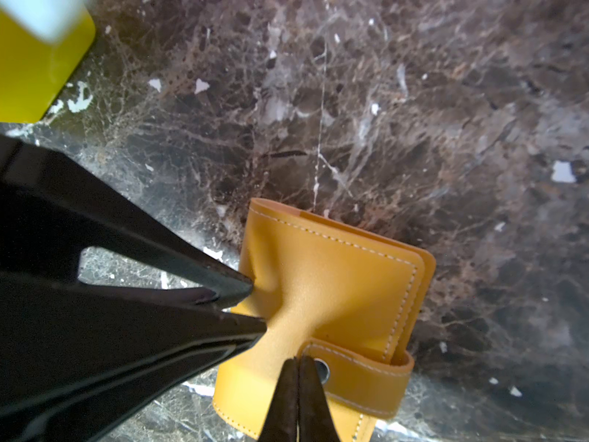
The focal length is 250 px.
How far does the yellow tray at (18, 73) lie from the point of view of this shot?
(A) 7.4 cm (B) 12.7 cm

(B) 12.7 cm

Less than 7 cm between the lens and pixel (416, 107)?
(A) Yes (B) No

(B) No

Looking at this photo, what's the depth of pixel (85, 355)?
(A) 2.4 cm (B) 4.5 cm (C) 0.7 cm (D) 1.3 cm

(B) 4.5 cm

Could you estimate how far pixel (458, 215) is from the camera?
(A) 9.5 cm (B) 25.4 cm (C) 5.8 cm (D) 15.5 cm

(A) 9.5 cm

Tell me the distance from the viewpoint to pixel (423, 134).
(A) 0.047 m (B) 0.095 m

(B) 0.095 m

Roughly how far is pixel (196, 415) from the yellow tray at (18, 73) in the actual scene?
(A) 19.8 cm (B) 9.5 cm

(A) 19.8 cm

